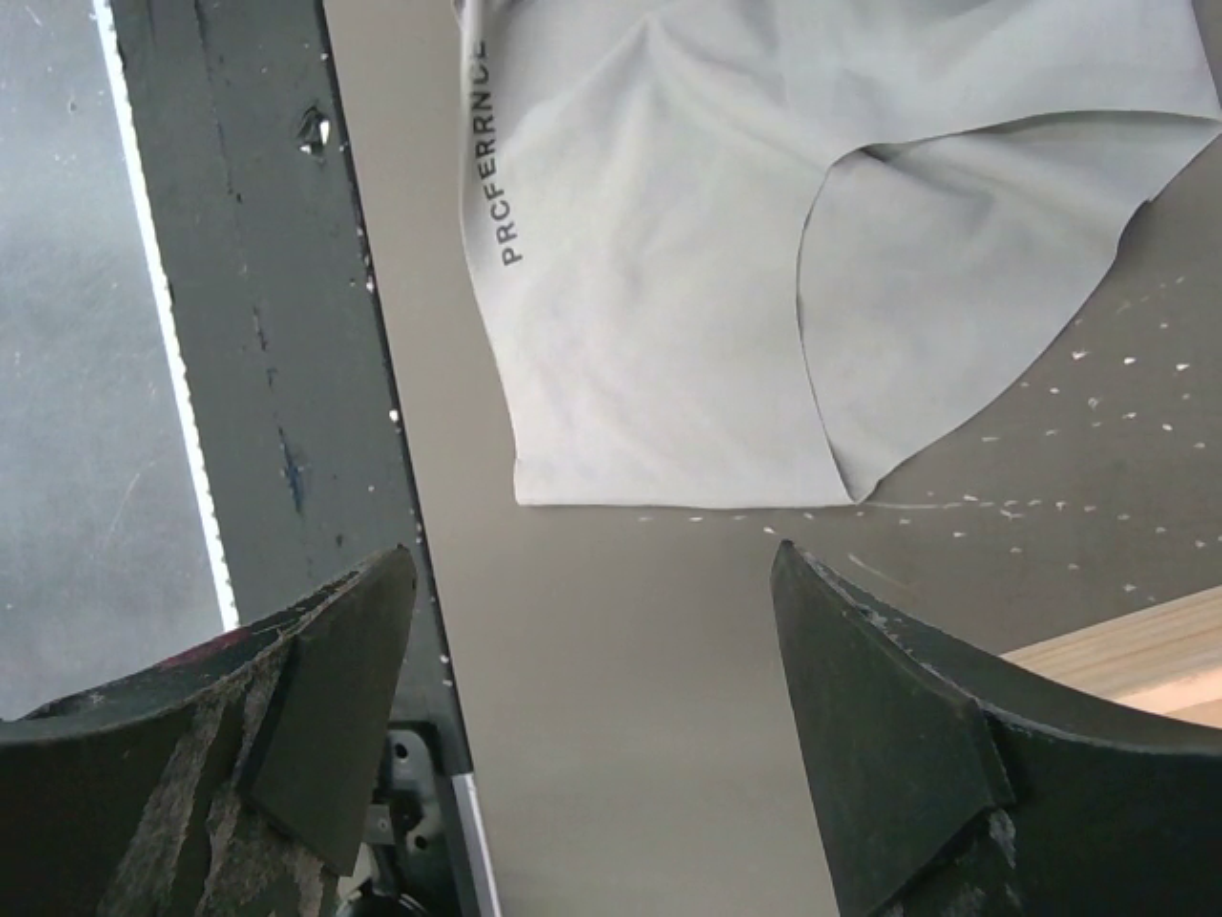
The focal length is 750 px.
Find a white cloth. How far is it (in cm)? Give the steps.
Location: (778, 234)
Endpoints: (468, 254), (1114, 254)
Apparent span = 1114 - 468 = 646 px
Actual span ≈ 20.6 cm
Depth = focal length * actual span / apparent span = 750 * 20.6 / 646 = 23.9 cm
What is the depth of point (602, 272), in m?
0.260
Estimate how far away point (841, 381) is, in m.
0.231
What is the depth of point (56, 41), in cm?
35.9
